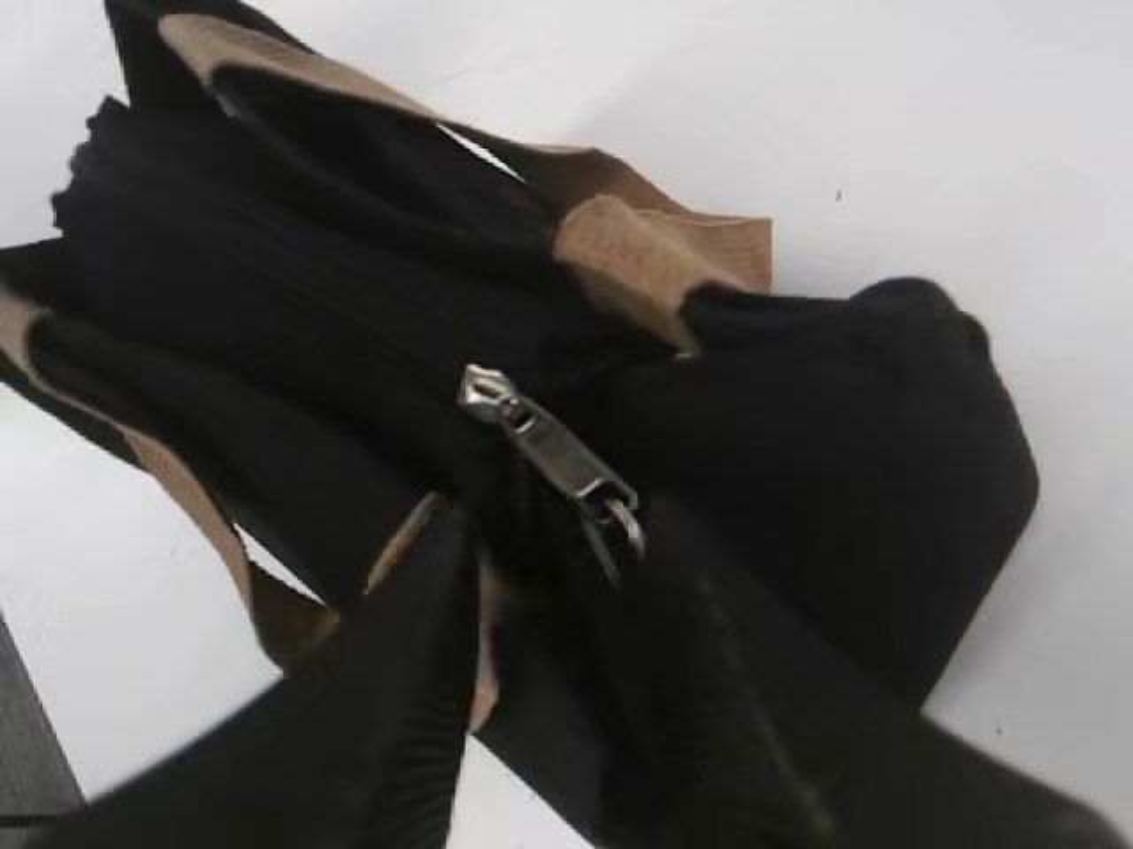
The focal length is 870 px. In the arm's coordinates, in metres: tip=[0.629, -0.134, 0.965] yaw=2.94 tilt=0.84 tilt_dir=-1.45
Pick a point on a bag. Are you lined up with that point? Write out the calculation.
Bag: at (666, 673)
Where the gripper would land if lowered straight down: (735, 653)
Gap right in the picture ≈ 0.016 m, ignoring height (the point only appears left of the landing spot because of the viewpoint)
Gap up in the picture ≈ -0.013 m
Picture right, in the arm's axes = (cos(yaw), sin(yaw)) = (cos(2.94), sin(2.94)) = (-0.980, 0.200)
Picture up, in the arm's axes = (-sin(yaw), cos(yaw)) = (-0.200, -0.980)
Move = gap right * picture right + gap up * picture up = 0.016 * (-0.980, 0.200) + (-0.013) * (-0.200, -0.980) = (-0.013, 0.016) m
Target = tip + move = (0.629, -0.134) + (-0.013, 0.016) = (0.616, -0.118) m
Distance to move = sqrt((-0.013)^2 + 0.016^2) = 0.021 m
Lined up (within 0.02 m)? 0.021 >= 0.02, so no
